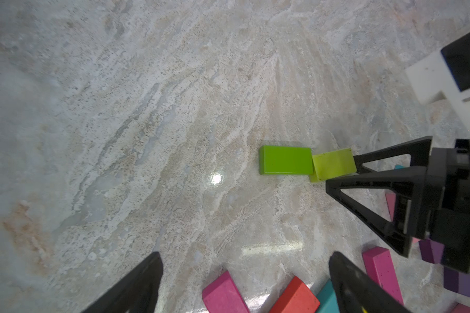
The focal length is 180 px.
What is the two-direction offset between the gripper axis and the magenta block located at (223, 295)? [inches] Move the gripper 0.8 in to the left and 3.4 in down.
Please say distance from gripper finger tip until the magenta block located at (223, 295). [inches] 3.6 in away.
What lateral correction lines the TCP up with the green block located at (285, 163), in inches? Estimate: 1.7 in to the right.
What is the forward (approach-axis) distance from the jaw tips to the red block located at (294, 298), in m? Still 0.035 m.
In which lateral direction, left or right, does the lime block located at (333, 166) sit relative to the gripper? Pretty sure it's right.
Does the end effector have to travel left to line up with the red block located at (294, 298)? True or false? false
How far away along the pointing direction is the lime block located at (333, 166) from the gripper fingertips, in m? I'd say 0.121 m.
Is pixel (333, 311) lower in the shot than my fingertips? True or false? True.
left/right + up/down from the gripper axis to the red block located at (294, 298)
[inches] The sideways and vertical offset from the gripper's axis to the red block located at (294, 298) is 1.9 in to the right and 4.2 in down.
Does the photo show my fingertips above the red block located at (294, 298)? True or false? True.
